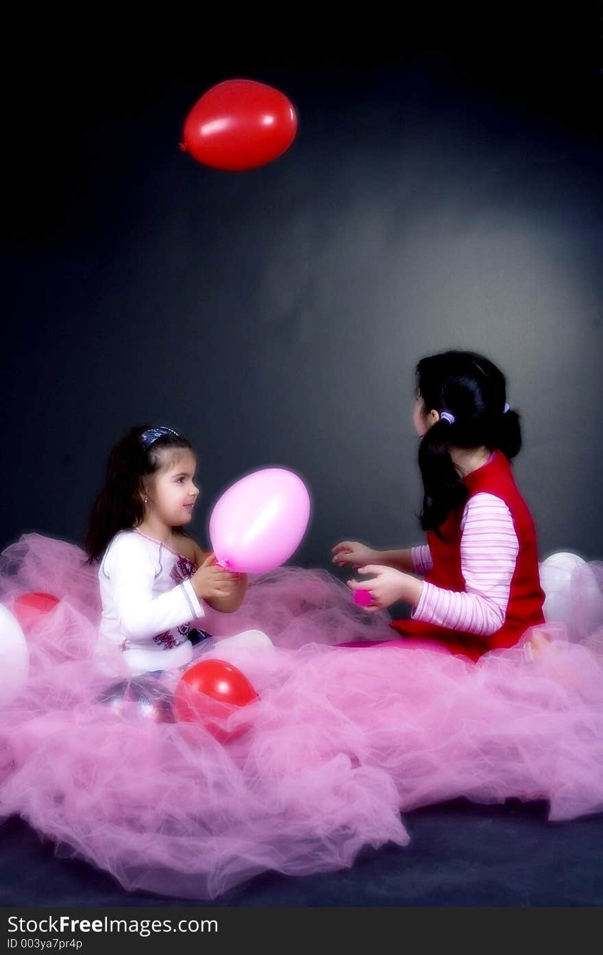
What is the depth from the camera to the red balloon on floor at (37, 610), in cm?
222.3
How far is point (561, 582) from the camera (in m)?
2.285
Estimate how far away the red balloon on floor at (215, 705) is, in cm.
167.9
